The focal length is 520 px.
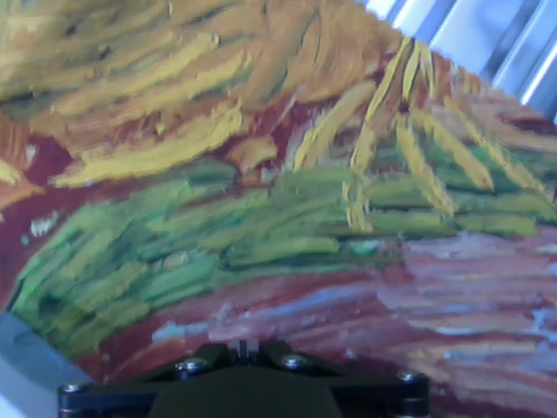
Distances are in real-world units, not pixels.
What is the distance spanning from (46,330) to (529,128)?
27.6 centimetres

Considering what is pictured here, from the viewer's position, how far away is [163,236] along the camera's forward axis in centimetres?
27.5

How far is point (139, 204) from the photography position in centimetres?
27.5

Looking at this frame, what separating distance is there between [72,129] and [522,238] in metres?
0.24

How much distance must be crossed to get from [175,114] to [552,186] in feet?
0.67

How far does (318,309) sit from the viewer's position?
10.89 inches

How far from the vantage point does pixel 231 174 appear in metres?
0.28

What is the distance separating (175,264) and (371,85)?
0.464ft

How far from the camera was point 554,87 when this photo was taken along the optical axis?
0.943 ft

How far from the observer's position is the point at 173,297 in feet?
0.90

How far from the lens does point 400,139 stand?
28.2 cm

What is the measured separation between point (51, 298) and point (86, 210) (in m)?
0.05

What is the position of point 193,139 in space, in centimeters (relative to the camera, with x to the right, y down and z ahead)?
(-4.6, -3.7, 27.8)

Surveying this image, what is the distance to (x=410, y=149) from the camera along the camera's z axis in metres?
0.28

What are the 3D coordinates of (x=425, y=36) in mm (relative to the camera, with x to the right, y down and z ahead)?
(78, -92, 285)

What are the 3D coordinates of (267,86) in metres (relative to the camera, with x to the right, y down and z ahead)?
(-0.006, -0.066, 0.280)

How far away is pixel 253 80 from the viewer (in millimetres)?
280

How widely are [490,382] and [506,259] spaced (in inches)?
2.52
